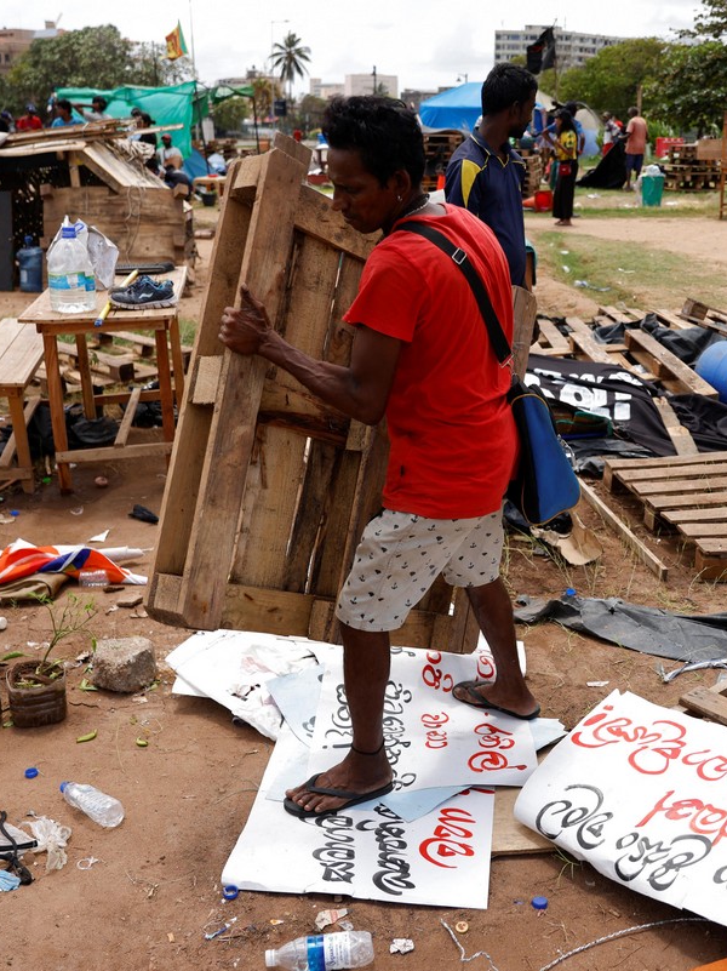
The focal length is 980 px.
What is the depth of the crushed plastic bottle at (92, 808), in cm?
292.6
